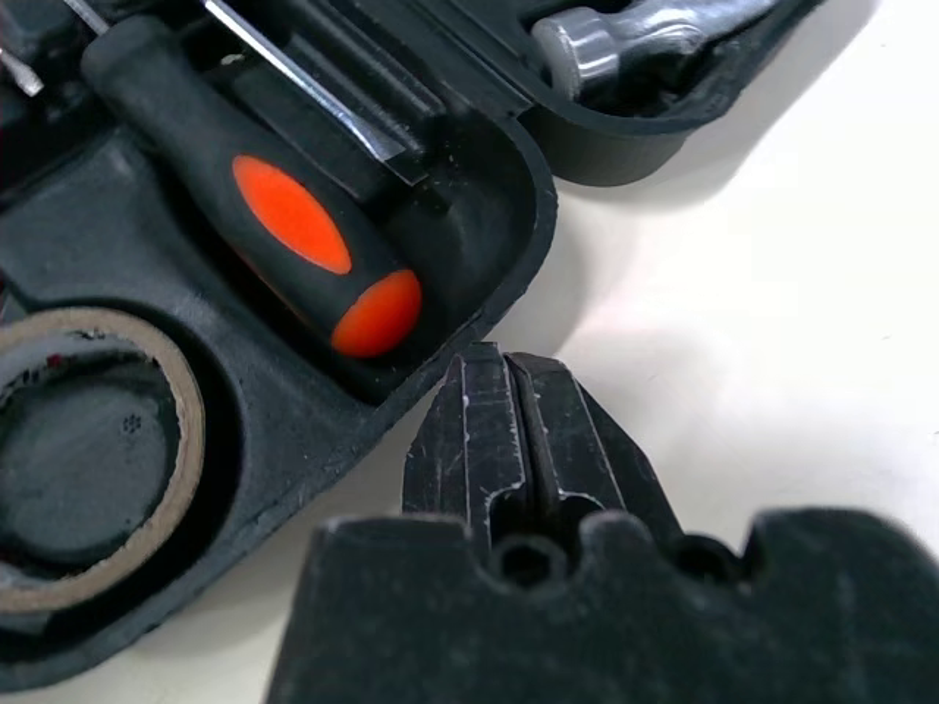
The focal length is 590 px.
The orange-and-black handle less wide than 1 cm?
=> no
Could you estimate how far the orange-and-black handle is from the camera, in centimeters?
=> 11.7
how long the orange-and-black handle in real life
(in centimeters)
=> 9.6
